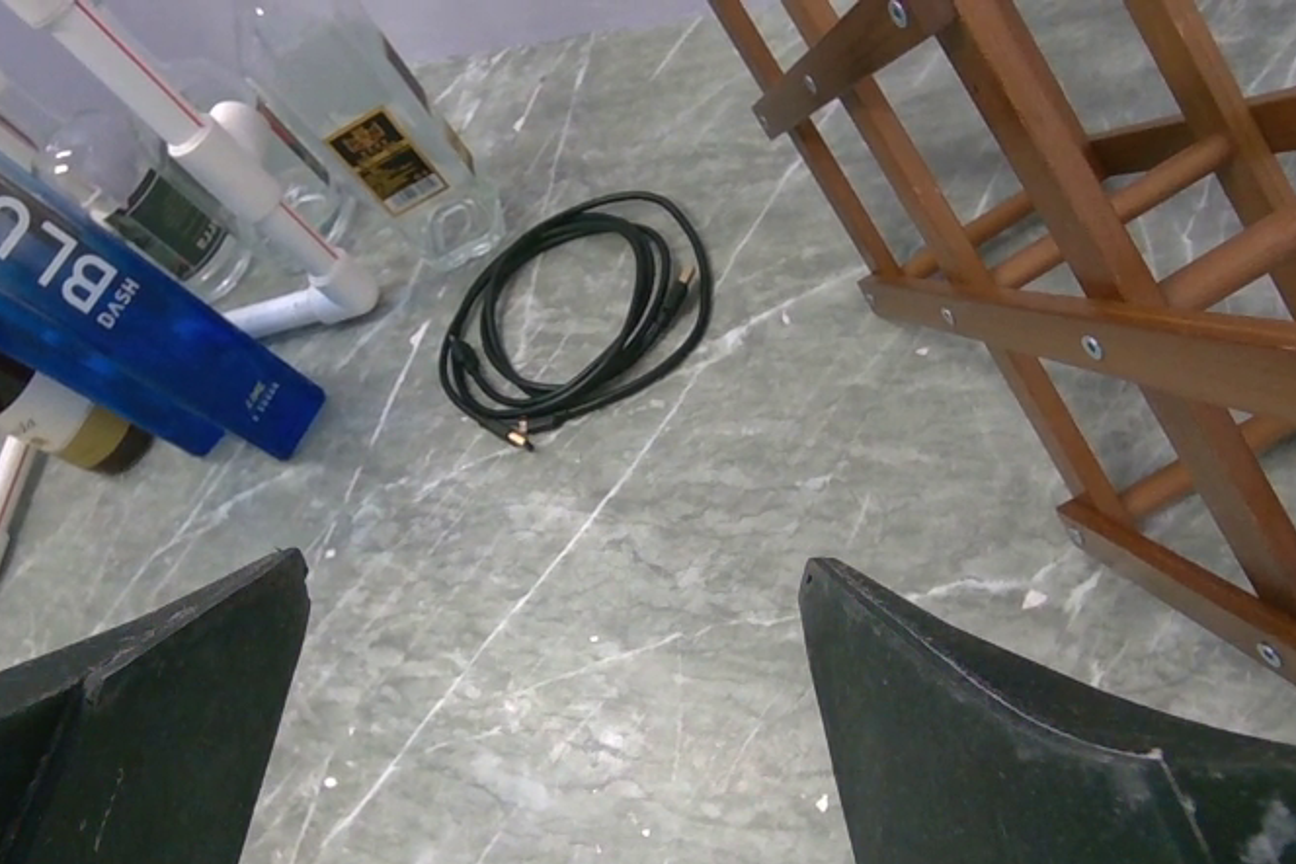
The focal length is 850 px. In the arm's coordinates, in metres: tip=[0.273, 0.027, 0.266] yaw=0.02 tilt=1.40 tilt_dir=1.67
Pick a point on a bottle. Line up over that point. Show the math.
Bottle: at (328, 77)
Going straight down, the gripper lands at: (844, 784)
Error right in the picture ≈ -0.197 m
Error up in the picture ≈ 0.365 m
Picture right, in the arm's axes = (cos(yaw), sin(yaw)) = (cos(0.02), sin(0.02)) = (1.000, 0.020)
Picture up, in the arm's axes = (-sin(yaw), cos(yaw)) = (-0.020, 1.000)
Move = error right × picture right + error up × picture up = -0.197 × (1.000, 0.020) + 0.365 × (-0.020, 1.000) = (-0.204, 0.361) m
Goal = tip + move = (0.273, 0.027) + (-0.204, 0.361) = (0.069, 0.388) m
Distance to move = √((-0.204)² + 0.361²) = 0.415 m
Lined up before moving (within 0.02 m)? 0.415 ≥ 0.02, so no
